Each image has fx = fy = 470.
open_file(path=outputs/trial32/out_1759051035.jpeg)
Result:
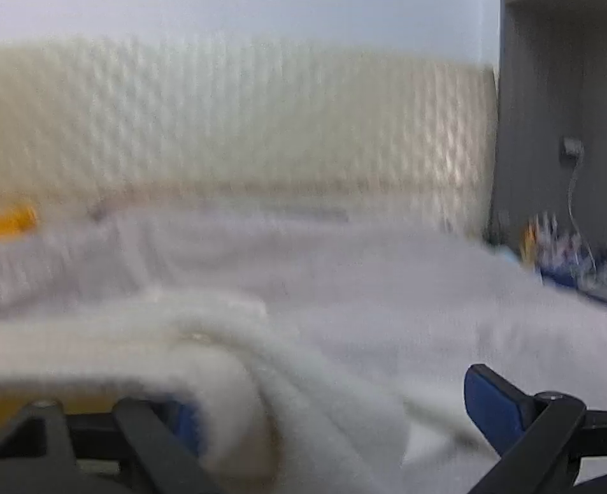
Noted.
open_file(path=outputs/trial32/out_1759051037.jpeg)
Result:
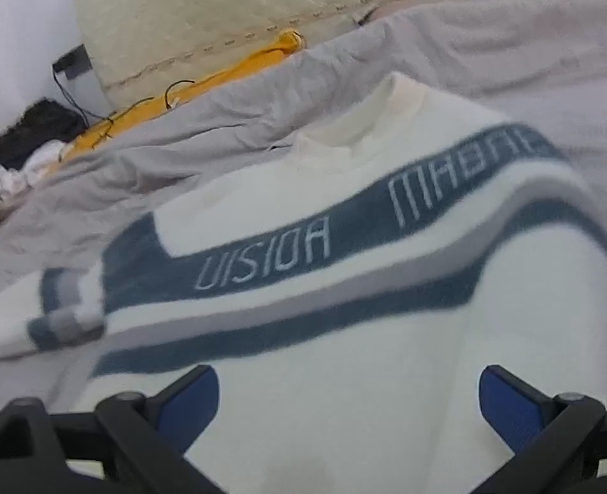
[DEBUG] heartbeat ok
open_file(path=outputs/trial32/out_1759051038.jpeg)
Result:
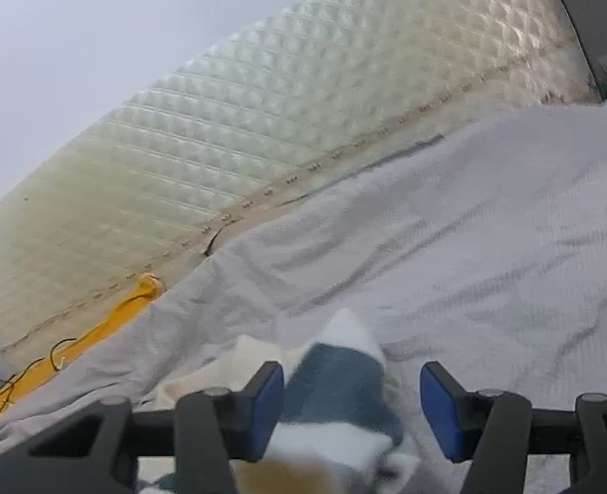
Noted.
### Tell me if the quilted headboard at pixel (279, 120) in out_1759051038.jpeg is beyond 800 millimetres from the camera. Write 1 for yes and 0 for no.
1

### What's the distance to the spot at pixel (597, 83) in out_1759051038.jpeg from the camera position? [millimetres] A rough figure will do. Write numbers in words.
Nine hundred seventy-eight millimetres.

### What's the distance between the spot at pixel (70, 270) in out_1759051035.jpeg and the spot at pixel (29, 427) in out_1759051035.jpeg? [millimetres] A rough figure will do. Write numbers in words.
Seven hundred six millimetres.

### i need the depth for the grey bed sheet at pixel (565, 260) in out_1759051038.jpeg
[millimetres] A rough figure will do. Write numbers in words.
Four hundred forty-three millimetres.

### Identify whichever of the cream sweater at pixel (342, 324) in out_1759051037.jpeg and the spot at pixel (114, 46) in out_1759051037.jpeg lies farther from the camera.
The spot at pixel (114, 46) in out_1759051037.jpeg.

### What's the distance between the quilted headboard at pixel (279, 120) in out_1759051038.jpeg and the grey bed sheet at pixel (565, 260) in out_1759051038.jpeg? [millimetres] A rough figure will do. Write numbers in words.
Seven hundred twenty-four millimetres.

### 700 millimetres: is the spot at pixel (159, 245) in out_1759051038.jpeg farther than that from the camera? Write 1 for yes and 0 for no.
1

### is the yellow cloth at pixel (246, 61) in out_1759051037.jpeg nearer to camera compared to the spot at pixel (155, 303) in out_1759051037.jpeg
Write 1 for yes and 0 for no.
0

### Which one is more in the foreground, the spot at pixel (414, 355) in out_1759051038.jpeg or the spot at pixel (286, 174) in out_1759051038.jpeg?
The spot at pixel (414, 355) in out_1759051038.jpeg.

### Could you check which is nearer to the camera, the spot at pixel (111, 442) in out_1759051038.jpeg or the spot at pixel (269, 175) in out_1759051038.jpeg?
The spot at pixel (111, 442) in out_1759051038.jpeg.

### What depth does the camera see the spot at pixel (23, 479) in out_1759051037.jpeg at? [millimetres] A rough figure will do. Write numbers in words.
Fifty-seven millimetres.

